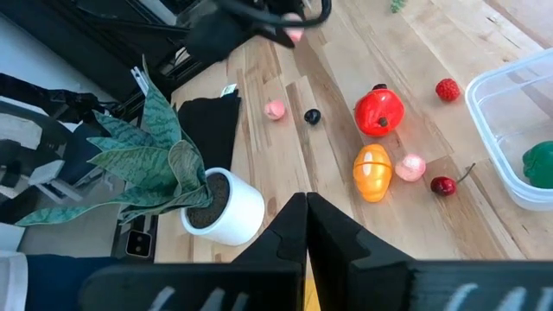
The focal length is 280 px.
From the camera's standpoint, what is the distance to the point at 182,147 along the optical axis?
0.24 metres

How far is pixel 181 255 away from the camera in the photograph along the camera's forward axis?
0.46 m

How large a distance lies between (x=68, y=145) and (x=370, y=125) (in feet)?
7.28

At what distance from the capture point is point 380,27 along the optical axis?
0.47 m

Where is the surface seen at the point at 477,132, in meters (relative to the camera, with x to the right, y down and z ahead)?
(0.221, -0.026, 0.315)

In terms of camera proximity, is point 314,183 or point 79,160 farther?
point 79,160

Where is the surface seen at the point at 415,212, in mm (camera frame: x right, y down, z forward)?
(147, 63, 310)

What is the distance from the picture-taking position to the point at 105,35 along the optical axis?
1.999 feet

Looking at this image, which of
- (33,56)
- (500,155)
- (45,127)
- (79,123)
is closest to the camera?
(500,155)

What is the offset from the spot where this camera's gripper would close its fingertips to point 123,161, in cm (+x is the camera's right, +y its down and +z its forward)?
(-15.7, -1.4, 14.8)

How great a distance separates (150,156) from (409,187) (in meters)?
0.29

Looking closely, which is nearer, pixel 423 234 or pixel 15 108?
pixel 423 234

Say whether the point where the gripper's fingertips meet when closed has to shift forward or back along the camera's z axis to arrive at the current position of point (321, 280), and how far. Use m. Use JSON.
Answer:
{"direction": "back", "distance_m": 0.028}

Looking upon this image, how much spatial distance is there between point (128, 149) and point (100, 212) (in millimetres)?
2568

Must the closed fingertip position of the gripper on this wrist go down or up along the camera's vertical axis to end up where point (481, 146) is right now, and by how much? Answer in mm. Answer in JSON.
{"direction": "up", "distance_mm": 29}

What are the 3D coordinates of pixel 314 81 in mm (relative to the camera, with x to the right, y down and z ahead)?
(58, -130, 492)

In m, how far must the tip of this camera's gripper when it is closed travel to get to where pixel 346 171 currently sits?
0.28

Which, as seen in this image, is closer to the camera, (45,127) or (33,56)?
(45,127)

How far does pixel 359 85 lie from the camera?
1.428 ft

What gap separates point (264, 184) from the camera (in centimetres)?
44.1

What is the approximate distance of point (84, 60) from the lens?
2408mm

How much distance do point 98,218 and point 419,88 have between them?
268.6 cm

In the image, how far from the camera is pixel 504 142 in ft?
0.97

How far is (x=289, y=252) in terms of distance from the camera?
62mm

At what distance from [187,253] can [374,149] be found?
0.34 metres

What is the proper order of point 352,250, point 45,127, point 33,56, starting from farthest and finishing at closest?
point 33,56, point 45,127, point 352,250

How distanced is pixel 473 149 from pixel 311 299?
243 millimetres
